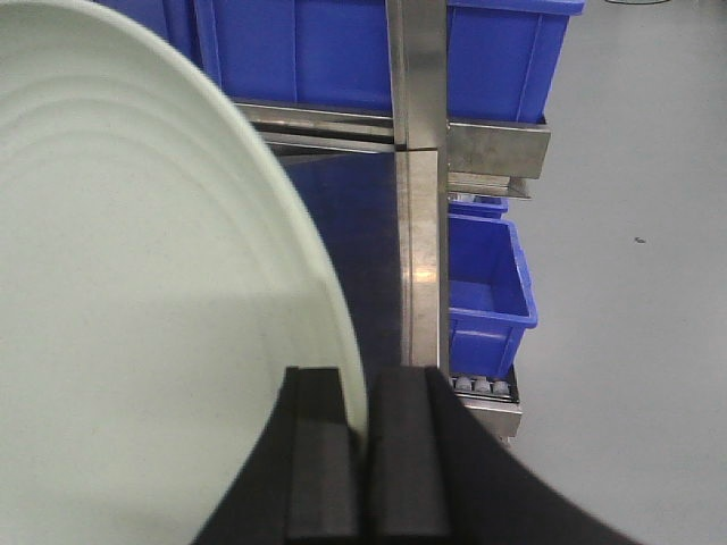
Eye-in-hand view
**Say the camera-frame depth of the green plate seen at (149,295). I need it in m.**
~0.146 m

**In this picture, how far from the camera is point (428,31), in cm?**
~61.5 cm

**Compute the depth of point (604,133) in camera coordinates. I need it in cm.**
~229.9 cm

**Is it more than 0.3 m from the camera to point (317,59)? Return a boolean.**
True

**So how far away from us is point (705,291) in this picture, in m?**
~1.541 m

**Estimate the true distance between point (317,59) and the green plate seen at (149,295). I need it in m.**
~0.624 m

